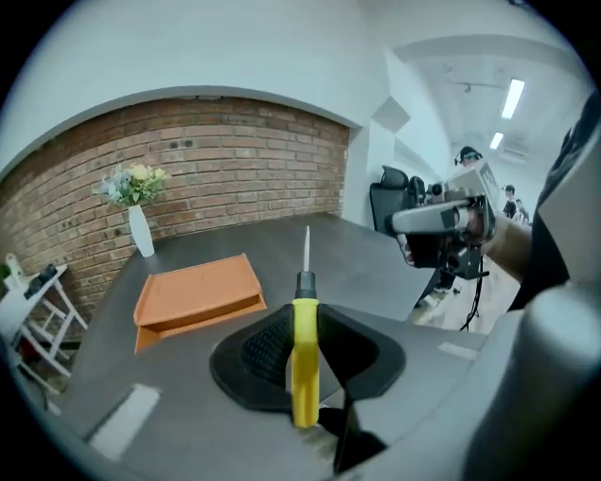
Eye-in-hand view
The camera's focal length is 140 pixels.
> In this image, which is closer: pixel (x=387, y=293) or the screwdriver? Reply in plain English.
From the camera's viewpoint, the closer of pixel (x=387, y=293) and the screwdriver is the screwdriver.
